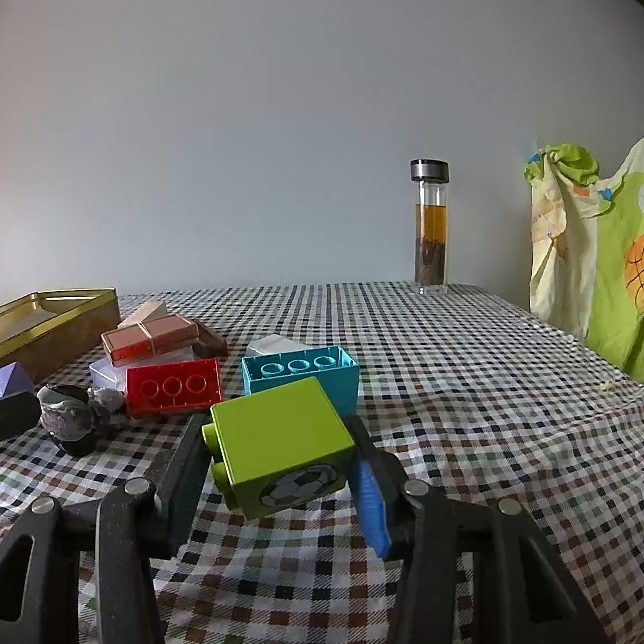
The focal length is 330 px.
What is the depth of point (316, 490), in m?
0.10
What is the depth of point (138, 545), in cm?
5.6
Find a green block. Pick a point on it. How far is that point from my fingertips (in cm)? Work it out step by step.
Where the fingertips would meet: pixel (277, 427), depth ≈ 12.9 cm
Green block: pixel (280, 446), depth ≈ 9.1 cm
Forward = object depth - fingertip depth = 9.1 - 12.9 = -3.8 cm
Right of the fingertips ≈ 0.1 cm
Down from the fingertips ≈ -0.5 cm
Straight-line distance = √(forward² + right² + down²) = √((-3.8)² + 0.1² + (-0.5)²) = 3.8 cm
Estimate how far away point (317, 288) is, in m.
0.49
